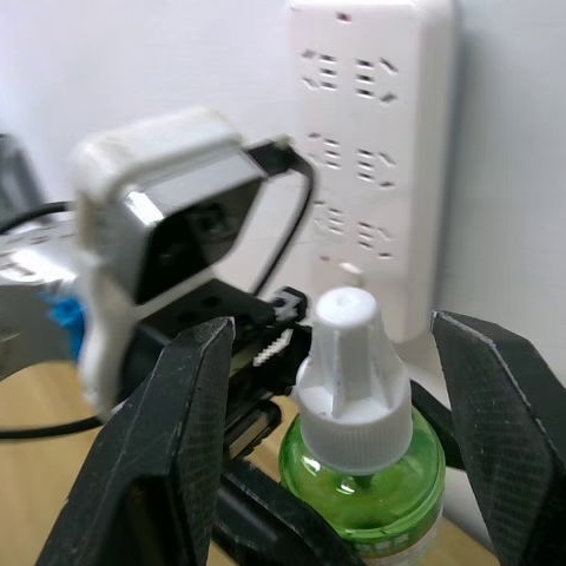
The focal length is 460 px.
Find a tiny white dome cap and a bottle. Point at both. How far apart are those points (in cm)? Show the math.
Tiny white dome cap: pixel (354, 382), depth ≈ 11.0 cm
Bottle: pixel (361, 456), depth ≈ 11.6 cm
Gap in the image plane ≈ 2.0 cm
Depth gap = 11.6 − 11.0 = 0.6 cm
Straight-line distance = √(gap in the image plane² + depth gap²) = √(2.0² + 0.6²) = 2.1 cm
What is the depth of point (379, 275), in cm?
29.1
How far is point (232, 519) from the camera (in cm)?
10.7
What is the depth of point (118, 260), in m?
0.134
